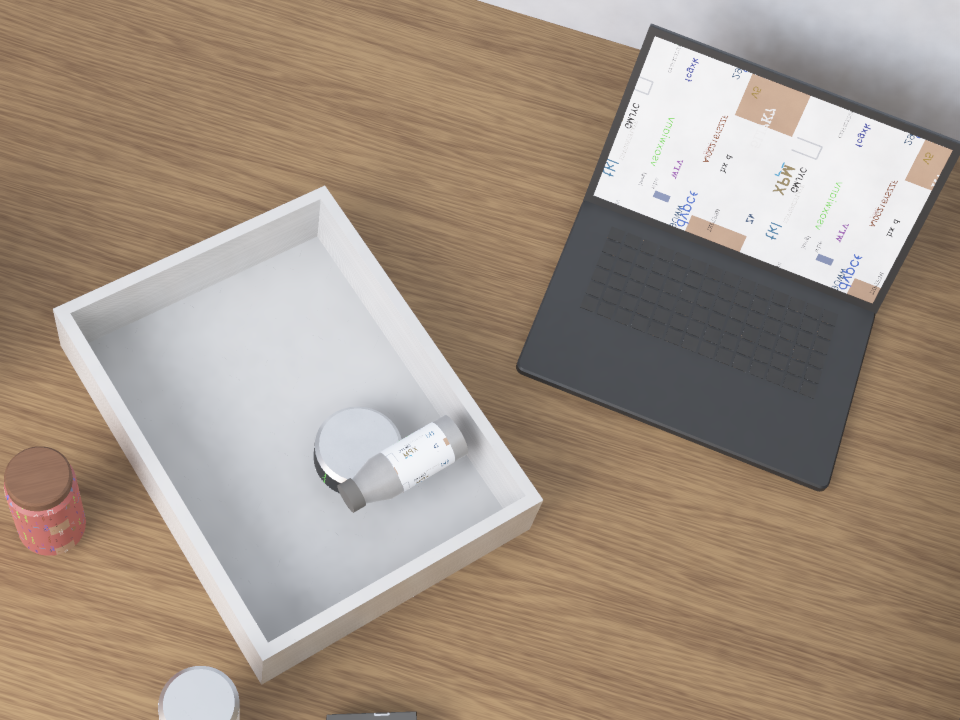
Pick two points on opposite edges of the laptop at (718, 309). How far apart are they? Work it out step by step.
True span ≈ 38.3 cm
Edges: (670, 432), (807, 83)
Apparent span = √((807 − 670)² + (432 − 83)²) = 375 px
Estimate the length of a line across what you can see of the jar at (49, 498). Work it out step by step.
True span ≈ 5.9 cm
Edges: (11, 511), (78, 489)
Apparent span = √((78 − 11)² + (511 − 489)²) = 71 px
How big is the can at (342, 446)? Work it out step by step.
True span ≈ 8.5 cm
Edges: (316, 470), (381, 413)
Apparent span = √((381 − 316)² + (470 − 413)²) = 86 px
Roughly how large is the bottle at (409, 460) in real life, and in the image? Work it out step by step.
True span ≈ 12.7 cm
Edges: (344, 499), (460, 431)
Apparent span = √((460 − 344)² + (499 − 431)²) = 134 px
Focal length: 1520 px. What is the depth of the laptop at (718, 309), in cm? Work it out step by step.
Depth = focal length × true span ÷ apparent span = 1520 × 38.3 ÷ 375 = 155.2 cm
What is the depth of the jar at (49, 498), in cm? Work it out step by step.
Depth = focal length × true span ÷ apparent span = 1520 × 5.9 ÷ 71 = 126.3 cm
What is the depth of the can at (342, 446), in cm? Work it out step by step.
Depth = focal length × true span ÷ apparent span = 1520 × 8.5 ÷ 86 = 150.2 cm
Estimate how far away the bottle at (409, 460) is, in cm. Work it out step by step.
Depth = focal length × true span ÷ apparent span = 1520 × 12.7 ÷ 134 = 144.1 cm
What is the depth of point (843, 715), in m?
1.45
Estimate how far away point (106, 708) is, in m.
1.36
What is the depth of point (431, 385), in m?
1.52
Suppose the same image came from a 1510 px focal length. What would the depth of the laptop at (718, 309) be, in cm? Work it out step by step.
Depth = focal length × true span ÷ apparent span = 1510 × 38.3 ÷ 375 = 154.2 cm
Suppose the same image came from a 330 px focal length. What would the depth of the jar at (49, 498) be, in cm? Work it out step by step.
Depth = focal length × true span ÷ apparent span = 330 × 5.9 ÷ 71 = 27.4 cm
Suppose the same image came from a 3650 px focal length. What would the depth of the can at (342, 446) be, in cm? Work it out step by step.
Depth = focal length × true span ÷ apparent span = 3650 × 8.5 ÷ 86 = 360.8 cm
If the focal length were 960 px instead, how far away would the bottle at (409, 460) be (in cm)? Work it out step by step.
Depth = focal length × true span ÷ apparent span = 960 × 12.7 ÷ 134 = 91.0 cm
